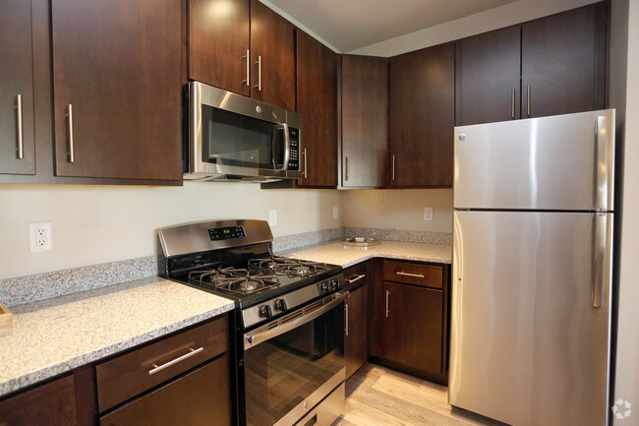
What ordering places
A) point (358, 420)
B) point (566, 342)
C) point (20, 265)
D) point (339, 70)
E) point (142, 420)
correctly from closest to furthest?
point (142, 420)
point (20, 265)
point (566, 342)
point (358, 420)
point (339, 70)

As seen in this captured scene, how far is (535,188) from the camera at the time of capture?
1599 mm

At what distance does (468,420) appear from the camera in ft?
6.12

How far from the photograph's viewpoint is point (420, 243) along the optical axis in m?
2.68

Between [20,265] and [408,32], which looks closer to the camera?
[20,265]

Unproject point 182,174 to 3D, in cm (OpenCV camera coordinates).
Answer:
(-60, -17, 143)

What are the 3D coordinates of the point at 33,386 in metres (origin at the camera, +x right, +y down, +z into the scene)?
(-0.69, 0.42, 0.79)

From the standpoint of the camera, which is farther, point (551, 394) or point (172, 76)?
point (551, 394)

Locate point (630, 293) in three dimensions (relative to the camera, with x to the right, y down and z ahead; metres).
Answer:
(1.42, 0.37, 1.48)

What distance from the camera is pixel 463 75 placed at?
2193 mm

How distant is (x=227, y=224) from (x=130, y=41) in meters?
1.02

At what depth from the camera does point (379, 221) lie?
2.91 m

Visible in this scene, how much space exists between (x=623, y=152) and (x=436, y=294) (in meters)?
1.18

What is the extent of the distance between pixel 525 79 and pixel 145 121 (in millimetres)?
2128

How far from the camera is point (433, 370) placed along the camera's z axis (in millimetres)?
2127

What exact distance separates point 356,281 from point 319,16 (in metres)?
1.93

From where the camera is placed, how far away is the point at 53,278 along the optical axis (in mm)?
1294

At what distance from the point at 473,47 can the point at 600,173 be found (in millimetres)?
1177

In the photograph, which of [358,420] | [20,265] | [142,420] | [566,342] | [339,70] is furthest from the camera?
[339,70]

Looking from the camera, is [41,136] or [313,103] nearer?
[41,136]

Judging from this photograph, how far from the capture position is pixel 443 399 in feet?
6.70

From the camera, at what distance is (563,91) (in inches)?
74.8

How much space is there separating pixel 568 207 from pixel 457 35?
166cm
